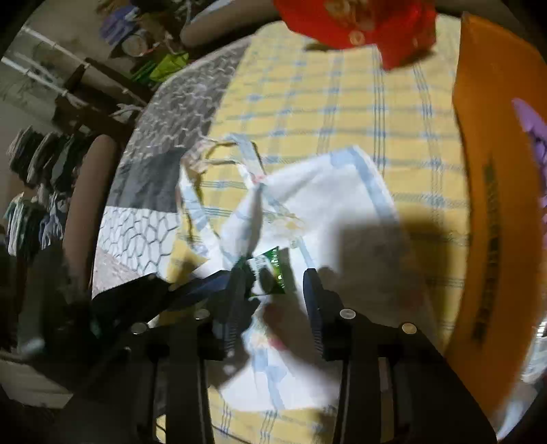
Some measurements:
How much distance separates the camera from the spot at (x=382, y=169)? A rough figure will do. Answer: 0.14 metres from the camera.
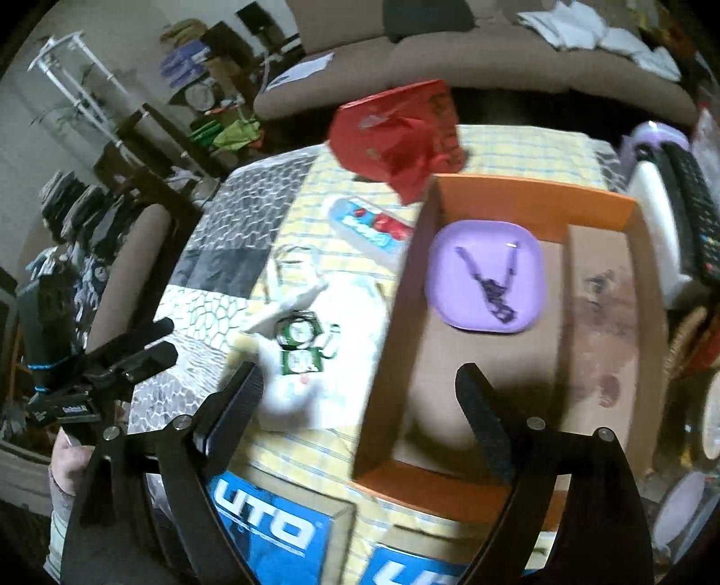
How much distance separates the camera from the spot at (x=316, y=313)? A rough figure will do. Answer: 0.35 metres from the camera.
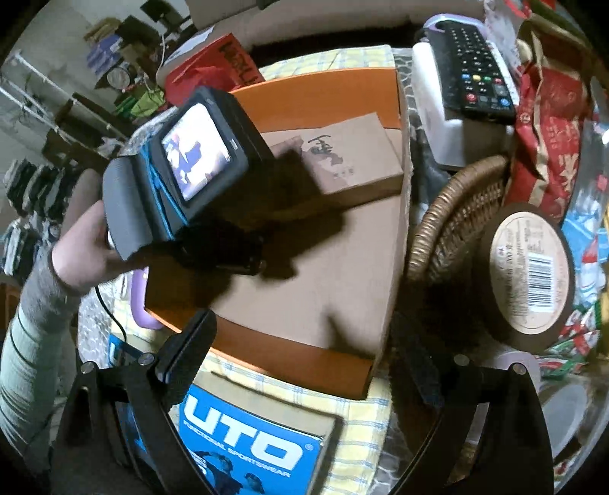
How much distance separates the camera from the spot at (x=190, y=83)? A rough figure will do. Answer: 0.27 metres from the camera.
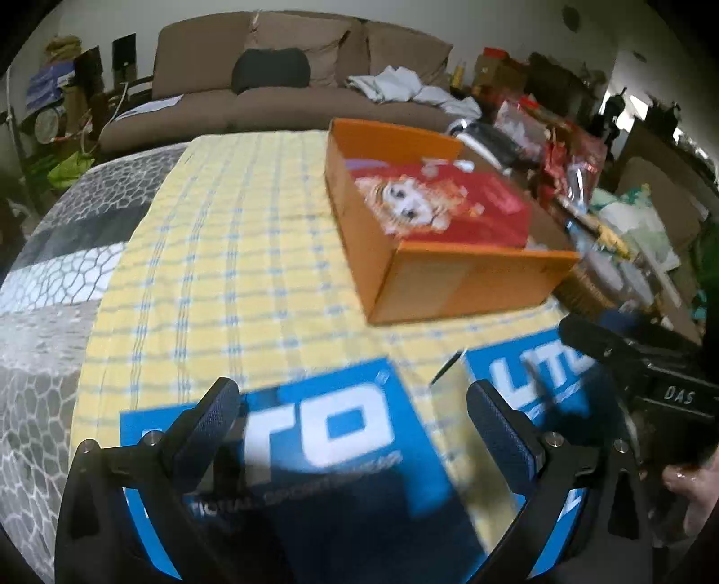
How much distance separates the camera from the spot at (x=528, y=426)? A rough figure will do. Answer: 0.07 metres from the camera.
